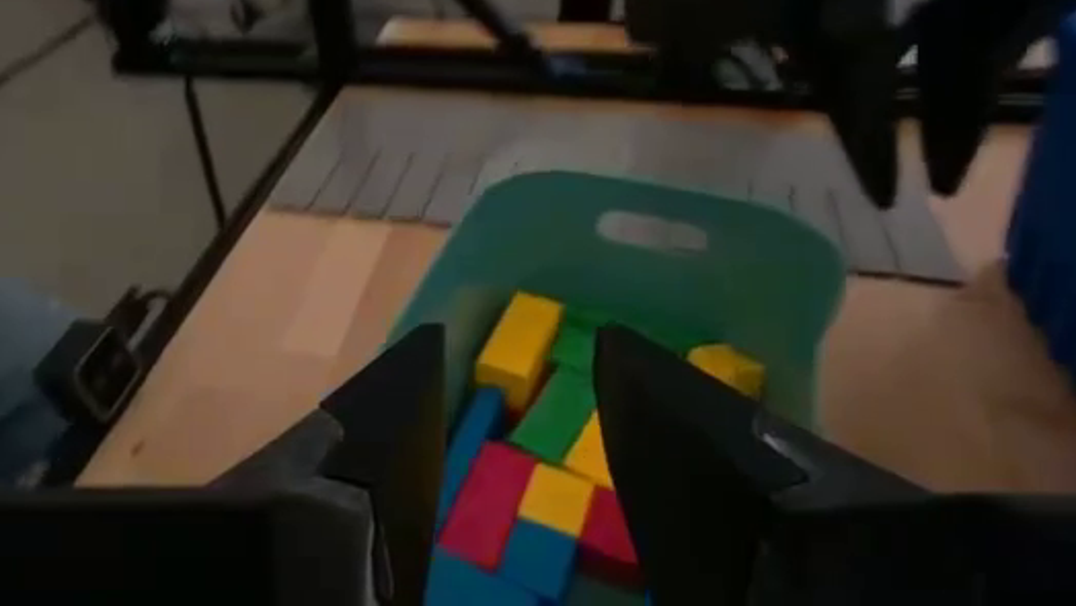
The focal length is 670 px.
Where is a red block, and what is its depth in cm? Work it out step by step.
Pixel: (481, 520)
Endpoints: (465, 560), (511, 448)
Apparent size = sqrt((511 - 465)**2 + (560 - 448)**2) = 121 px
True size ~ 5.9 cm
Depth = focal length * true size / apparent size = 670 * 5.9 / 121 = 32.7 cm
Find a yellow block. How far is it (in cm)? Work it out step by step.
Pixel: (514, 358)
Endpoints: (494, 335), (545, 361)
Apparent size = sqrt((545 - 494)**2 + (361 - 335)**2) = 57 px
True size ~ 3.2 cm
Depth = focal length * true size / apparent size = 670 * 3.2 / 57 = 37.6 cm
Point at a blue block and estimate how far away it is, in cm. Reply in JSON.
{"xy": [541, 547], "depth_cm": 30.2}
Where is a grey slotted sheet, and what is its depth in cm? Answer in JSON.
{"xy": [403, 155], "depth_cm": 62.4}
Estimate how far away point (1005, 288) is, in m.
0.459
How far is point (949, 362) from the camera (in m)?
0.414
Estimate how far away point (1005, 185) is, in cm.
54.8
